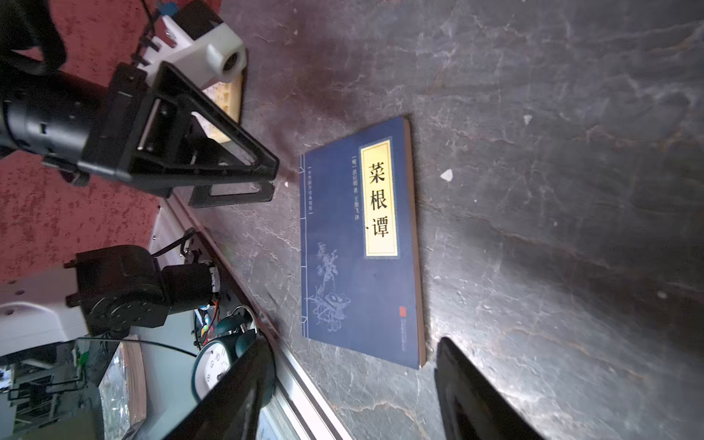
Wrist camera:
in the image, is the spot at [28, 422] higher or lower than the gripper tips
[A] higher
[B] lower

[B] lower

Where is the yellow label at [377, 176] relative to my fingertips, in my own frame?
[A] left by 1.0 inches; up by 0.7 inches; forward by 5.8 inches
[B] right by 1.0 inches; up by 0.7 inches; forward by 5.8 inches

[B] right by 1.0 inches; up by 0.7 inches; forward by 5.8 inches

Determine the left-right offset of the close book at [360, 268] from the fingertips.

right by 0.4 inches

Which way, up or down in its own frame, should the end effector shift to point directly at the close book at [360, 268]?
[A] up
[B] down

[B] down

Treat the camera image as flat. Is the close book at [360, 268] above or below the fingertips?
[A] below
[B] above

[B] above

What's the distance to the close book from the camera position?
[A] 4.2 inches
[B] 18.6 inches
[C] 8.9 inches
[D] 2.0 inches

[C] 8.9 inches

